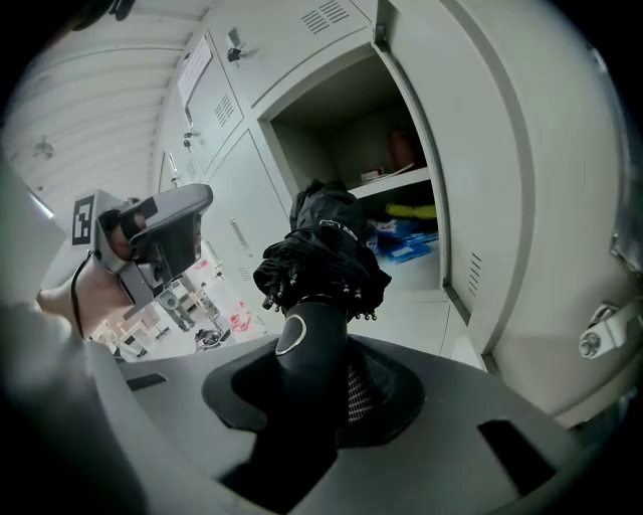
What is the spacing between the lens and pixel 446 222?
0.187m

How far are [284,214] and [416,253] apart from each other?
347 mm

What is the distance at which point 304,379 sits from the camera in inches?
2.50

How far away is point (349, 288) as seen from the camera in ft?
0.322

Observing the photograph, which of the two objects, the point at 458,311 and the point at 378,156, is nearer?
the point at 458,311

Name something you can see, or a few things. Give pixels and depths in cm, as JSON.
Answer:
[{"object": "folded black umbrella", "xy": [324, 248], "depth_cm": 10.0}]

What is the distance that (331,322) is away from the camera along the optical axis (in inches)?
3.37

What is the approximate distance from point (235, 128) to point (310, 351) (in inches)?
17.11

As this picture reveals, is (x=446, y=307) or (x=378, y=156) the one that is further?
(x=378, y=156)

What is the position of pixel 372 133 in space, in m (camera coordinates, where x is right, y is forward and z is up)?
(0.179, 0.430, 0.433)

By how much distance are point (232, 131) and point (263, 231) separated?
0.864 feet

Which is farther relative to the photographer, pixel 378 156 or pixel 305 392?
pixel 378 156

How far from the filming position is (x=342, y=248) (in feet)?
0.346

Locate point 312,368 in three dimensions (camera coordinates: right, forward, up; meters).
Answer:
(-0.004, 0.067, -0.057)

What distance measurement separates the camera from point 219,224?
1.574ft

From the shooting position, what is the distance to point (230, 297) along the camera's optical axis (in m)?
1.593

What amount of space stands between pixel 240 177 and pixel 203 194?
0.243 m

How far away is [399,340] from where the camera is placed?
0.355 metres
